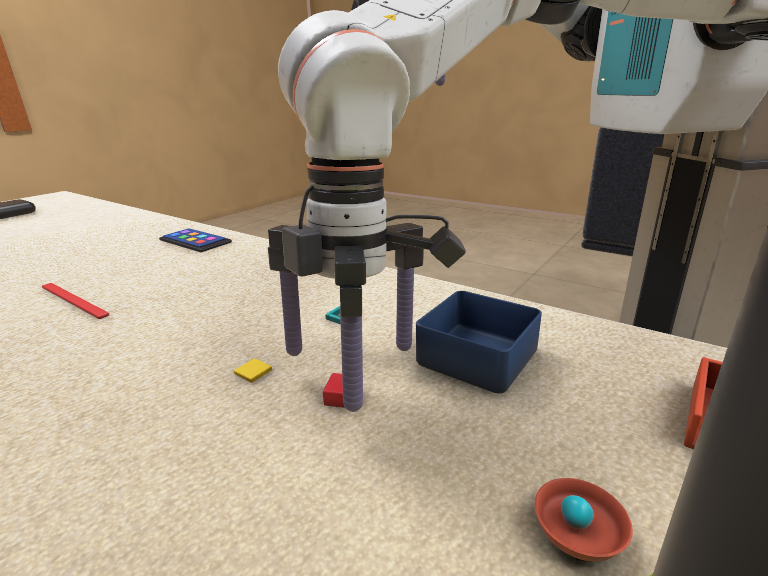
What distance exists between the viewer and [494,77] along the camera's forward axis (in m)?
3.77

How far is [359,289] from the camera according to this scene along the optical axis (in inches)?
12.79

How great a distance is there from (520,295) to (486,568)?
7.205 feet

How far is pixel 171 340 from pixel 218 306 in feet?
0.32

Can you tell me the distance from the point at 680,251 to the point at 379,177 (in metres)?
0.96

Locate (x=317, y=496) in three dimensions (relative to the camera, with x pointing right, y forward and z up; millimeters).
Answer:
(-50, 339, -158)

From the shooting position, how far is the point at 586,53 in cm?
105.3

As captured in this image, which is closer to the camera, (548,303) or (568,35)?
(568,35)

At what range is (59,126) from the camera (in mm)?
2929

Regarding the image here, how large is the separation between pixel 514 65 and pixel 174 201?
9.788ft

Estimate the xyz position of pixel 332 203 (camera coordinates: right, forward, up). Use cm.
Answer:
(-4.1, 35.4, 6.7)

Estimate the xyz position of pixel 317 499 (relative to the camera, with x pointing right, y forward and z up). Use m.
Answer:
(-0.050, 0.337, -0.159)

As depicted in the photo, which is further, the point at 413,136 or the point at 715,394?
the point at 413,136

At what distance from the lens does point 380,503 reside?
0.33 m

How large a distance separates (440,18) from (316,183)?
17.1 centimetres

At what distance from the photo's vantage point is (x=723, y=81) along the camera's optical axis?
0.76 m

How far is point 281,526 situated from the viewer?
317mm

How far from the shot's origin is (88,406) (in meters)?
0.45

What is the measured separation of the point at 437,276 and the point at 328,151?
2.33 meters

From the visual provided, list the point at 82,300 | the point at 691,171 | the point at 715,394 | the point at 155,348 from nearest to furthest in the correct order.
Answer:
the point at 715,394, the point at 155,348, the point at 82,300, the point at 691,171

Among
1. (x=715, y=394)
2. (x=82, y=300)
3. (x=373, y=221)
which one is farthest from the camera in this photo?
(x=82, y=300)

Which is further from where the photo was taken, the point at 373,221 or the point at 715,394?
the point at 373,221

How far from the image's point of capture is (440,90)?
13.398 feet
